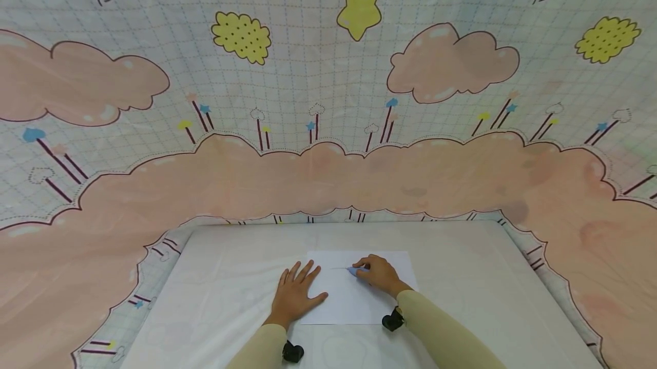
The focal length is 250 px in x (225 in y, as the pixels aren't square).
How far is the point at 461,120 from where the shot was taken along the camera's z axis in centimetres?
52.1

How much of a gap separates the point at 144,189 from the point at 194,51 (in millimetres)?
342

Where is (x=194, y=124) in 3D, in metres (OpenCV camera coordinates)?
(-0.274, -0.130, 0.478)

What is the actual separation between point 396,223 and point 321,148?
0.421 m

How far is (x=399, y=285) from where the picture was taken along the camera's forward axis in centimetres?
54.5

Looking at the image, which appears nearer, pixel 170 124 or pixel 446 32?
pixel 446 32

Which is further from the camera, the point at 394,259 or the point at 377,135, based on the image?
the point at 394,259

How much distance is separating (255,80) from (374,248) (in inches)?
22.83

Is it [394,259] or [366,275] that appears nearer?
[366,275]

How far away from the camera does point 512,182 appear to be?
677 millimetres

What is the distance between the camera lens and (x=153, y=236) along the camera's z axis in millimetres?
622

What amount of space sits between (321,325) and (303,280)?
12.3cm

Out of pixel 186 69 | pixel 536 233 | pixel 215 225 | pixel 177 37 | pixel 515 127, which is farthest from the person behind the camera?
pixel 215 225

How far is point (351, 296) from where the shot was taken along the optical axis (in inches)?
24.35

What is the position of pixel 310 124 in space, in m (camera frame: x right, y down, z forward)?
(-0.049, -0.130, 0.481)

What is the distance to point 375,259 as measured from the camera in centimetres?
61.2

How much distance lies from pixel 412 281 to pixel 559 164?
18.69 inches

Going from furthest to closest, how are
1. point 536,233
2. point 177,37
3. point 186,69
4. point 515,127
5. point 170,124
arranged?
point 536,233
point 515,127
point 170,124
point 186,69
point 177,37

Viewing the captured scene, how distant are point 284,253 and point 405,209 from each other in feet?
1.301

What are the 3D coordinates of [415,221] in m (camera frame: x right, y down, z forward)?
(0.267, 0.135, 0.814)

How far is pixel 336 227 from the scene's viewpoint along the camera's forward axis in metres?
0.799

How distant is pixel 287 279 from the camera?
25.29 inches

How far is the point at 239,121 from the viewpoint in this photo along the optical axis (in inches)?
19.25
